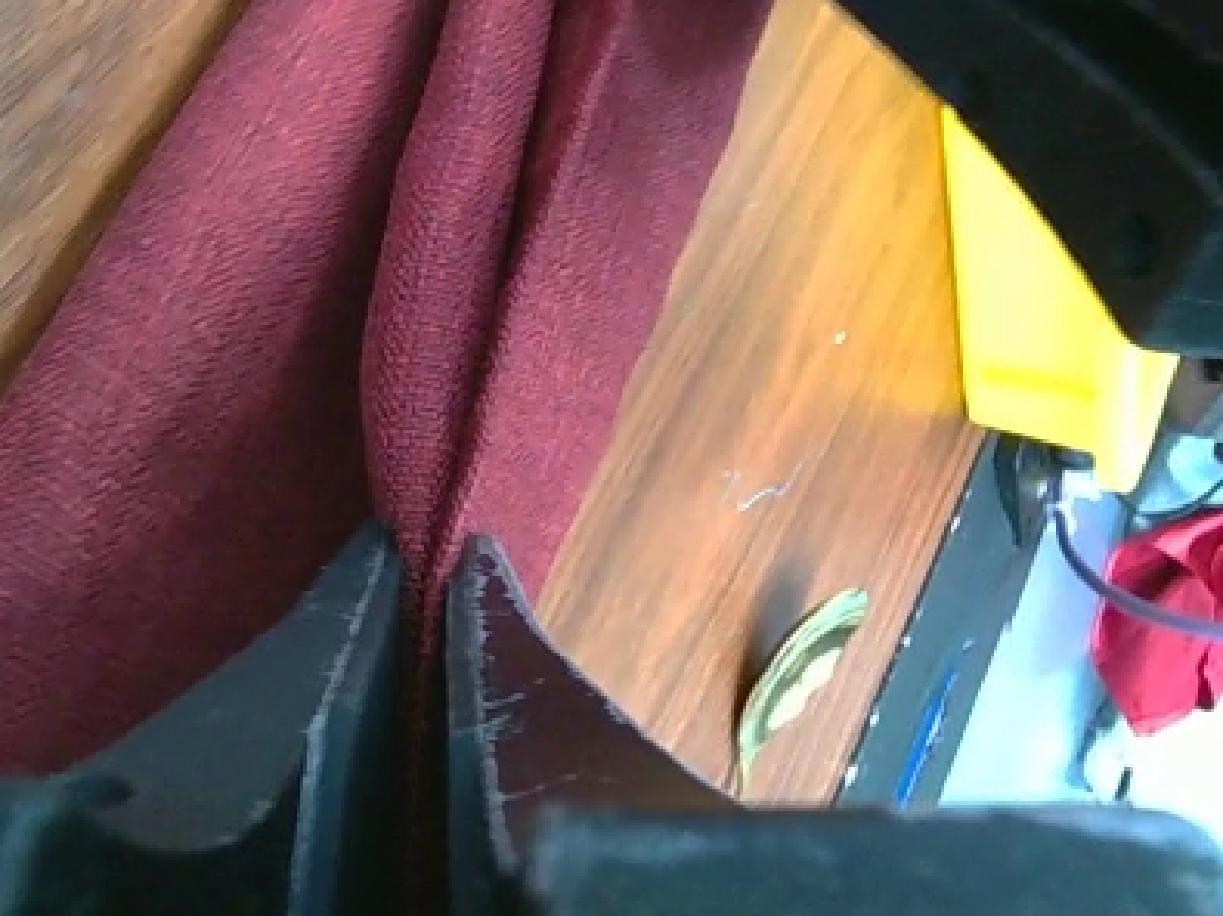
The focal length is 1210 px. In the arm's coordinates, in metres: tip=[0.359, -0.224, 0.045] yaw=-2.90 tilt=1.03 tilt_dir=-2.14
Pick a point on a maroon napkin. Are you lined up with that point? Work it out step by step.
Maroon napkin: pixel (243, 419)
Spot straight below the gripper: (289, 509)
Gap right in the image: about -0.007 m
Gap up in the image: about 0.014 m
Image right, in the arm's axes = (cos(yaw), sin(yaw)) = (cos(-2.90), sin(-2.90)) = (-0.971, -0.239)
Image up, in the arm's axes = (-sin(yaw), cos(yaw)) = (0.239, -0.971)
Move = gap right * image right + gap up * image up = -0.007 * (-0.971, -0.239) + 0.014 * (0.239, -0.971) = (0.010, -0.012) m
Target = tip + move = (0.359, -0.224) + (0.010, -0.012) = (0.369, -0.236) m
Length of the move = sqrt(0.010^2 + (-0.012)^2) = 0.016 m
Lined up (within 0.02 m)? 0.016 < 0.02, so yes
